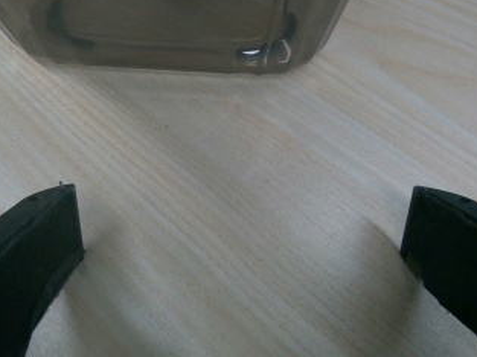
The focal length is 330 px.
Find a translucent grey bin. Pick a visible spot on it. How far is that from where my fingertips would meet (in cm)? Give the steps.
Where the fingertips would meet: at (237, 192), depth ≈ 11.2 cm
Translucent grey bin: at (253, 32), depth ≈ 13.8 cm
Forward = object depth - fingertip depth = 13.8 - 11.2 = 2.6 cm
Right of the fingertips ≈ 0.9 cm
Down from the fingertips ≈ -6.5 cm
Distance = √(forward² + right² + down²) = √(2.6² + 0.9² + (-6.5)²) = 7.1 cm
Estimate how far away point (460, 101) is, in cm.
12.3
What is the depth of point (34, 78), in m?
0.129
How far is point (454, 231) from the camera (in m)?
0.068
